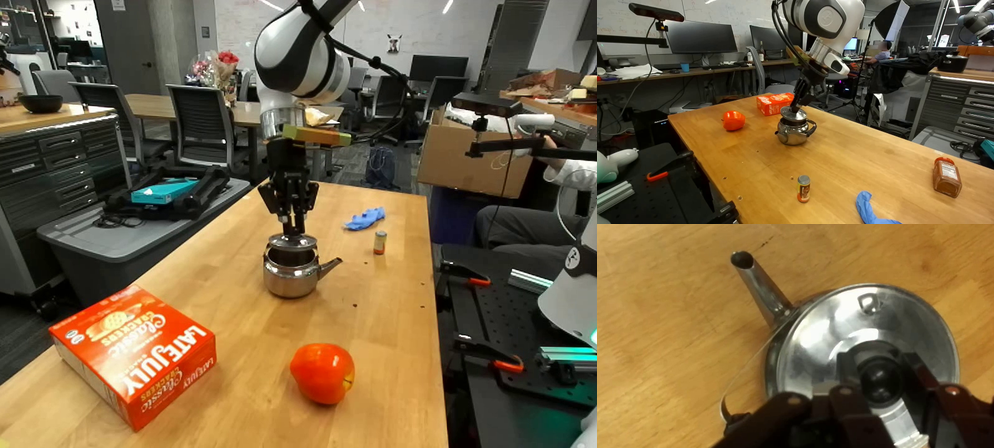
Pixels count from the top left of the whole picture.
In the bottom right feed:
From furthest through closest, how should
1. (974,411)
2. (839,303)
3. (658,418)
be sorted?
1. (658,418)
2. (839,303)
3. (974,411)

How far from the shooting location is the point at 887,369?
0.17m

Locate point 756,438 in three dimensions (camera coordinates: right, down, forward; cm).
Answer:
(-1.1, 2.9, 10.1)

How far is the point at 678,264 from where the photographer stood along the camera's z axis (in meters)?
0.28

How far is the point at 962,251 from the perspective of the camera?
31.3 centimetres

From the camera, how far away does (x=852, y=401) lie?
0.392 ft

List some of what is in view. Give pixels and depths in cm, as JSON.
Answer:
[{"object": "round silver metal lid", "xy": [900, 322], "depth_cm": 19.5}, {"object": "rounded black knob", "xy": [881, 380], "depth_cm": 16.9}]

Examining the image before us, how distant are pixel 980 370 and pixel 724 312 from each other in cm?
23.0

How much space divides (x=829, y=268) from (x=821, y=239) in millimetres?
25

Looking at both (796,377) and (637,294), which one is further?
(637,294)

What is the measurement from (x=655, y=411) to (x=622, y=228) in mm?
140

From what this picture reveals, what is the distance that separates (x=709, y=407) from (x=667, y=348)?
0.06 m

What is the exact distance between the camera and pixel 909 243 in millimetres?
306

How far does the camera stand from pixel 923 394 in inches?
5.37

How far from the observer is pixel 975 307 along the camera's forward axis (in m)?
0.31

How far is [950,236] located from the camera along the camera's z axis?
1.024ft

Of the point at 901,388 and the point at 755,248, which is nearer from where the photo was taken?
the point at 901,388

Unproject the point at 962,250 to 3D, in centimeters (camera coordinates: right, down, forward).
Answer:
(15.4, -7.9, 31.3)
